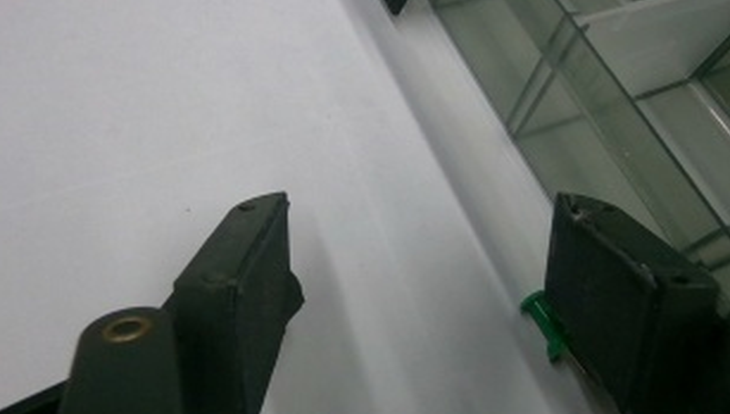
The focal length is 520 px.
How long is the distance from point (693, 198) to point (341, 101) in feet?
0.281

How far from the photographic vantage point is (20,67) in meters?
0.134

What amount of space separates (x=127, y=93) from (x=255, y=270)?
8.3 cm

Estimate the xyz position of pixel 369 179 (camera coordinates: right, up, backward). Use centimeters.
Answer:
(0.1, 0.7, -12.8)

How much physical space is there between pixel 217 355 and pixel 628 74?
117mm

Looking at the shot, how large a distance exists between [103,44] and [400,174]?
0.088 metres

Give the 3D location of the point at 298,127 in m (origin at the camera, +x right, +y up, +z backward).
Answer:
(-0.017, 0.020, -0.133)

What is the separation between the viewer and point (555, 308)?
0.293 ft

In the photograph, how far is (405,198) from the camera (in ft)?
0.414

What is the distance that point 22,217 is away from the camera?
117 millimetres

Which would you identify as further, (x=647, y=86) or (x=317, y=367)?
(x=647, y=86)

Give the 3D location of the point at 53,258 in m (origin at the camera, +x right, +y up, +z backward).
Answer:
(-0.068, -0.011, -0.114)

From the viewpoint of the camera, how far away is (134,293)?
112 mm

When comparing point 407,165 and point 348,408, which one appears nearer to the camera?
point 348,408

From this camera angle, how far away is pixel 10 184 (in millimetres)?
120

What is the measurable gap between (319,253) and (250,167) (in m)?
0.028

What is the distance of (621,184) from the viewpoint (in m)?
0.091

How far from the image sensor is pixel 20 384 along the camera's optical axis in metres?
0.103

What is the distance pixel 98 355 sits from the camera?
2.41 inches

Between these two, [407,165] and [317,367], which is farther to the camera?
[407,165]

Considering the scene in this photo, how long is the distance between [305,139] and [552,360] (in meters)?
0.078
